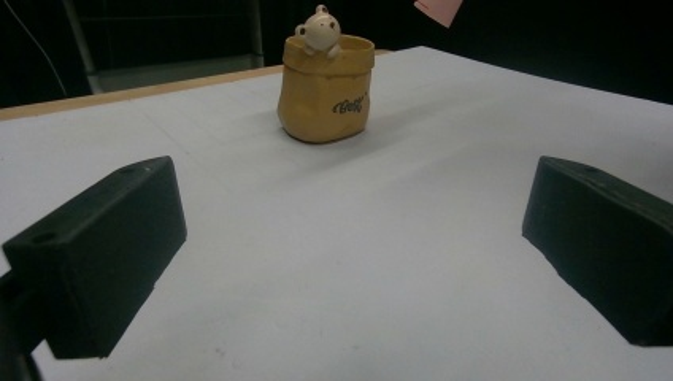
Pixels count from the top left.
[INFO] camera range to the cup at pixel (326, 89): 27.4cm
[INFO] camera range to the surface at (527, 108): 41.1cm
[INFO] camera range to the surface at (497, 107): 41.0cm
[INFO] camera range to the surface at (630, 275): 6.1cm
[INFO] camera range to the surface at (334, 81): 27.3cm
